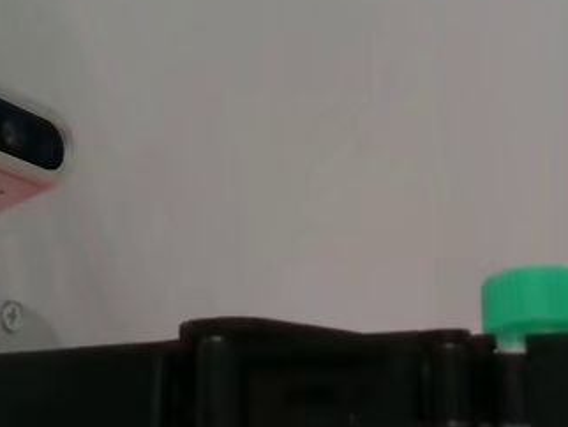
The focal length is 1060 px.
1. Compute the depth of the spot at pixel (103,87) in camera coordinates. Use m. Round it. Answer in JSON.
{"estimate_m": 1.06}
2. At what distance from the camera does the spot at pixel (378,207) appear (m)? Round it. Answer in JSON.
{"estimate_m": 0.77}
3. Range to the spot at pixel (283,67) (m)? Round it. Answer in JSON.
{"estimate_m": 0.84}
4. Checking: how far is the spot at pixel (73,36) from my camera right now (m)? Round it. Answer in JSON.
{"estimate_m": 1.10}
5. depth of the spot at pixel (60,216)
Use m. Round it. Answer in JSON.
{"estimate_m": 1.14}
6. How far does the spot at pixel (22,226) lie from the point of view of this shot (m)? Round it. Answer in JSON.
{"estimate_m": 1.21}
